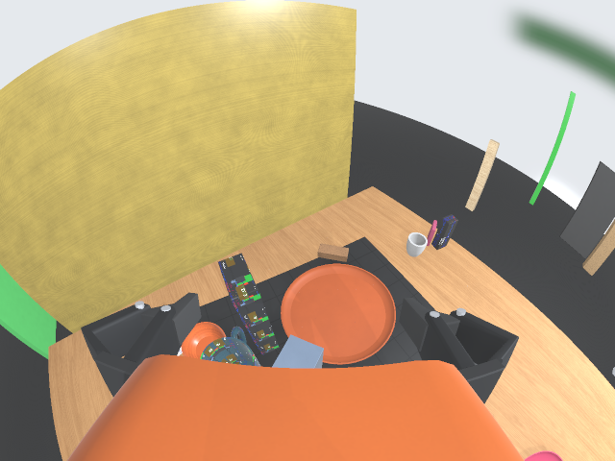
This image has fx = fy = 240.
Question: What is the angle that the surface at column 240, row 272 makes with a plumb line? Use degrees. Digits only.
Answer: 90

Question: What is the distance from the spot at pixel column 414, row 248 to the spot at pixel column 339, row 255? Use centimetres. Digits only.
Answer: 17

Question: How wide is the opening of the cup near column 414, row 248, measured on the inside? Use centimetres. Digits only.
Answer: 4

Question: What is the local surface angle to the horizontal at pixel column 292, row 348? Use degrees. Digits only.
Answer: 0

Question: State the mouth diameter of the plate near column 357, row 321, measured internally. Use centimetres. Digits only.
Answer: 21

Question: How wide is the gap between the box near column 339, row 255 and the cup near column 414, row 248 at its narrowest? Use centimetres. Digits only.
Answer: 14

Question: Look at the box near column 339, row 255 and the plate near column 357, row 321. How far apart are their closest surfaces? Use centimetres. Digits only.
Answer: 2

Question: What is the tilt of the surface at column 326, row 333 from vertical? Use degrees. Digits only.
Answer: 90

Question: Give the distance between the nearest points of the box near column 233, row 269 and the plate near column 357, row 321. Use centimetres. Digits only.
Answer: 2

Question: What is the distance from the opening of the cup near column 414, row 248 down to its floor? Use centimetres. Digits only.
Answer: 4

